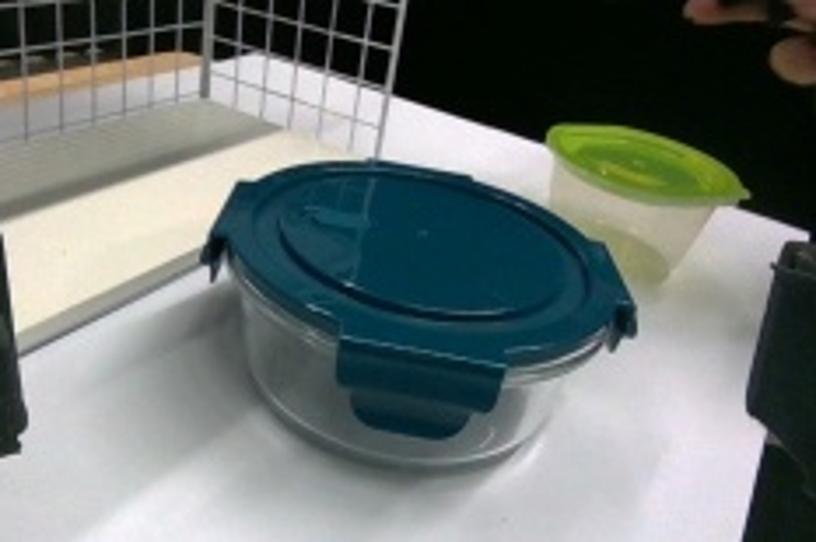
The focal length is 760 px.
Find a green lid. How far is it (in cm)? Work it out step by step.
Position in the image: (639, 190)
Edge pixels: (546, 138), (748, 198)
Size in the image = sqrt((748 - 546)^2 + (198 - 138)^2) = 211 px
Actual size ≈ 10.9 cm
Distance from the camera = focal length * actual size / size in the image = 760 * 10.9 / 211 = 39.3 cm
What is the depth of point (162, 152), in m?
0.465
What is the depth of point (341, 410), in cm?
26.6
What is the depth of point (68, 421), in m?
0.272
